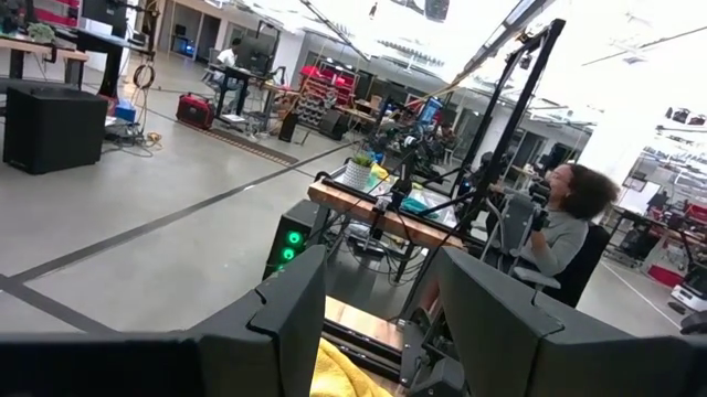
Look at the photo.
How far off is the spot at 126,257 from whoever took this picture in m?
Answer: approximately 2.04 m
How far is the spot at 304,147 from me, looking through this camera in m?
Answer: approximately 5.19 m
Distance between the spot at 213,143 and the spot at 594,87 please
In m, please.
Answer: approximately 4.49 m
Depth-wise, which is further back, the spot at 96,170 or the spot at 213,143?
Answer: the spot at 213,143
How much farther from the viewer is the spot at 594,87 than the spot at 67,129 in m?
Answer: approximately 1.40 m
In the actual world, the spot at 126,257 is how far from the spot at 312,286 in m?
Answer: approximately 2.37 m
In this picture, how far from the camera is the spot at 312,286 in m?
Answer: approximately 0.08 m
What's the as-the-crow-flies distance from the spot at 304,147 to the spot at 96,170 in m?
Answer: approximately 2.74 m
